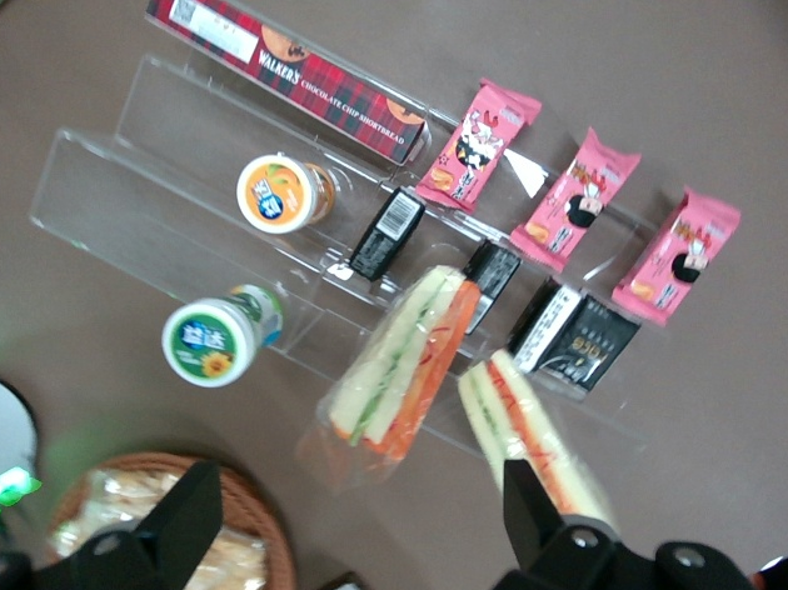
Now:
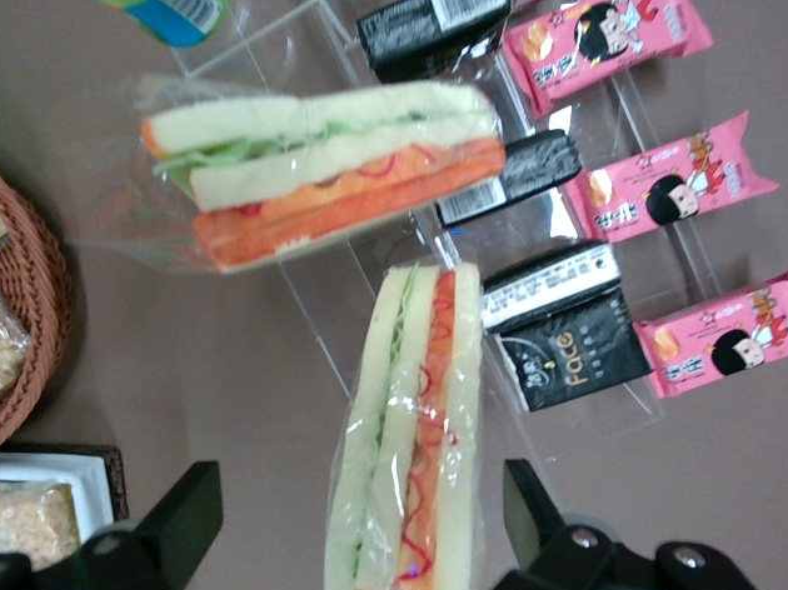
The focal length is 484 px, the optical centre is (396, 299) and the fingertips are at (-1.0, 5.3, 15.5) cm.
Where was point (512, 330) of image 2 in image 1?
[545, 358]
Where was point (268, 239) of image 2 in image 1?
[408, 430]
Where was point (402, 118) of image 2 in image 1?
[418, 319]
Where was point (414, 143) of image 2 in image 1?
[432, 328]
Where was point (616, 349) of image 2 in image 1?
[610, 328]
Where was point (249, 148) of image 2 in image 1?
[375, 401]
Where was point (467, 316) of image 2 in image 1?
[514, 378]
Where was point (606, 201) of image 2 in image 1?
[546, 236]
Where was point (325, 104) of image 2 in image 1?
[385, 348]
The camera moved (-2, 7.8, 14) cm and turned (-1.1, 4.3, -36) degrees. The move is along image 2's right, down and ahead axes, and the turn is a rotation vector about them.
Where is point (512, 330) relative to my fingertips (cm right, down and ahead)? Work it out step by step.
Same point in image 1: (545, 358)
Lens distortion: small
Corrected for the turn = (545, 358) rotated by (1.1, -4.3, 36) degrees = (449, 412)
Shift in y = 412 − 330 = 82 px
Pixels from centre = 412 − 299 = 113 px
Depth = (focal length × move down − pixels from centre × move ahead) ÷ shift = (484 × 7.8 − 113 × 14) ÷ 82 = (3775.2 − 1582) ÷ 82 = 2193.2 ÷ 82 = 26.7 cm
Right of the camera = (x − centre x) × depth ÷ focal length = (512 − 396) × 26.7 ÷ 484 = 6.4 cm
Down from the camera = (y − centre y) × depth ÷ focal length = (330 − 299) × 26.7 ÷ 484 = 1.7 cm
Offset = (right, down, depth) − fingertips = (6.4, 1.7, 26.7) − (-1.0, 5.3, 15.5) = (7.4, -3.6, 11.2) cm
Would closing now pinch that exact spot? no
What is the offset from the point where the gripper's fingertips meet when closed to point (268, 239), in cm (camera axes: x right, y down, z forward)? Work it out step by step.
Same point in image 1: (408, 430)
Lens distortion: small
Corrected for the turn = (408, 430) rotated by (1.1, -4.3, 36) degrees = (297, 393)
Shift in y = 393 − 239 = 154 px
Pixels from centre = 393 − 299 = 94 px
Depth = (focal length × move down − pixels from centre × move ahead) ÷ shift = (484 × 7.8 − 94 × 14) ÷ 154 = (3775.2 − 1316) ÷ 154 = 2459.2 ÷ 154 = 16.0 cm
Right of the camera = (x − centre x) × depth ÷ focal length = (268 − 396) × 16.0 ÷ 484 = -4.2 cm
Down from the camera = (y − centre y) × depth ÷ focal length = (239 − 299) × 16.0 ÷ 484 = -2.0 cm
Offset = (right, down, depth) − fingertips = (-4.2, -2.0, 16.0) − (-1.0, 5.3, 15.5) = (-3.2, -7.3, 0.5) cm
Would closing now pinch that exact spot? no
